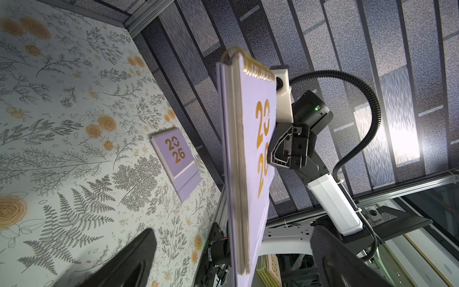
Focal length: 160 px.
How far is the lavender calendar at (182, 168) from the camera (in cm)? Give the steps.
Actual span ≈ 22.1 cm
Opposite edges: (163, 130), (193, 190)
Span in the image = √((193 − 163)² + (190 − 130)²) = 67 px
Distance from the camera = focal length × actual span ÷ span in the image = 160 × 22.1 ÷ 67 = 52.8 cm
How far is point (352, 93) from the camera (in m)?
0.588
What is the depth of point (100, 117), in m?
0.372
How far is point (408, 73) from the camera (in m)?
0.537
